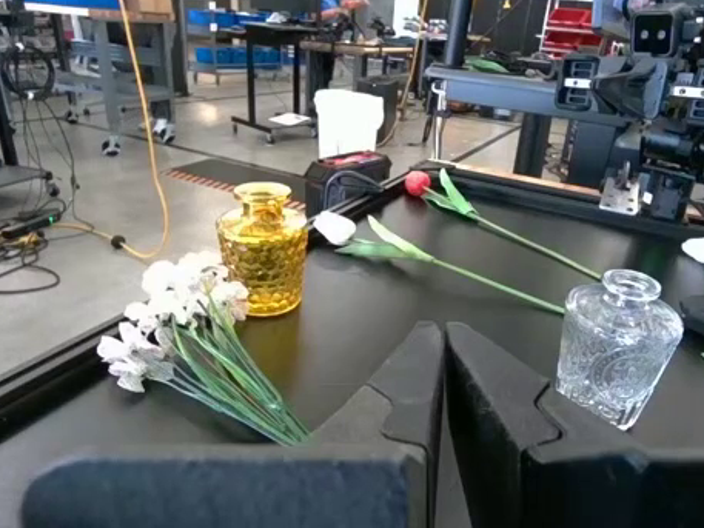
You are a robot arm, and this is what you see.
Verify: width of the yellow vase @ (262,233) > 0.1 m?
no
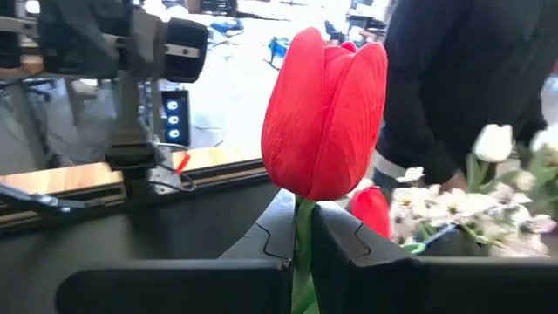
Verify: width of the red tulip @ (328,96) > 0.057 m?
no
